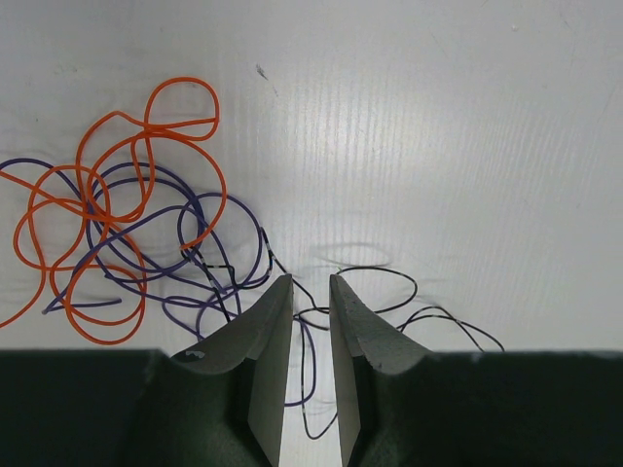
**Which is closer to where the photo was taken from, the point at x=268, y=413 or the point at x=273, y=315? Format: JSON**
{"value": "point at x=268, y=413"}

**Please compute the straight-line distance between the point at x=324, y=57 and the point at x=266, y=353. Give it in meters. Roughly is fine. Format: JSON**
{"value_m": 0.16}

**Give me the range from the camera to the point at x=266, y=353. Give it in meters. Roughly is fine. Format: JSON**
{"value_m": 0.08}

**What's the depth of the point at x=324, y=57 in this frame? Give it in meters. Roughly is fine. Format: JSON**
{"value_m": 0.18}

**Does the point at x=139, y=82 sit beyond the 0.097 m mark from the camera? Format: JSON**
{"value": true}

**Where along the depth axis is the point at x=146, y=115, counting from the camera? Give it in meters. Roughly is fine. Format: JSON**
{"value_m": 0.18}

